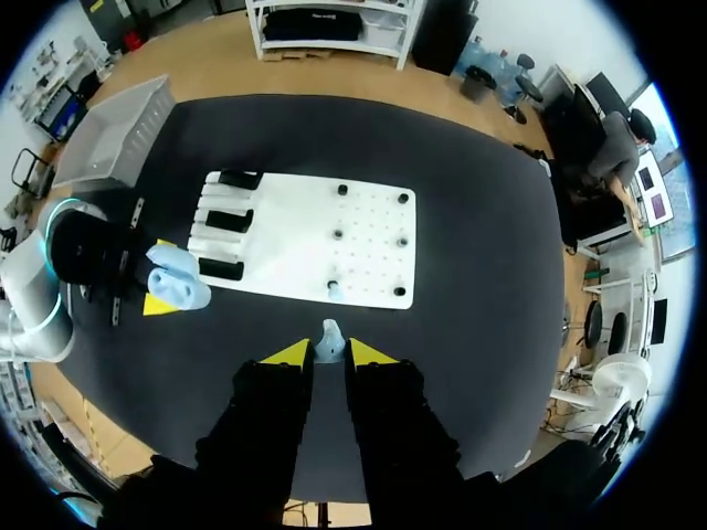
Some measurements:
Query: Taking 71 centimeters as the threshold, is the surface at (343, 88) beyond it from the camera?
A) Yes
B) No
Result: A) Yes
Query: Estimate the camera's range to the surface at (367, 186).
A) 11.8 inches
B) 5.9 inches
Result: A) 11.8 inches
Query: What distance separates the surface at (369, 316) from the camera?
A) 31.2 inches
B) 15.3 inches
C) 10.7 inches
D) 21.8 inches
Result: C) 10.7 inches
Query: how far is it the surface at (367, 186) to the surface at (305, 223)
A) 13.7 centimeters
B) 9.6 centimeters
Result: B) 9.6 centimeters
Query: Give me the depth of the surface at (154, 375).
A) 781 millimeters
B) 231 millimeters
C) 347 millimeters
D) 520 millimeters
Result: B) 231 millimeters
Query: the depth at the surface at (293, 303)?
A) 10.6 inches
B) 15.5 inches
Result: A) 10.6 inches
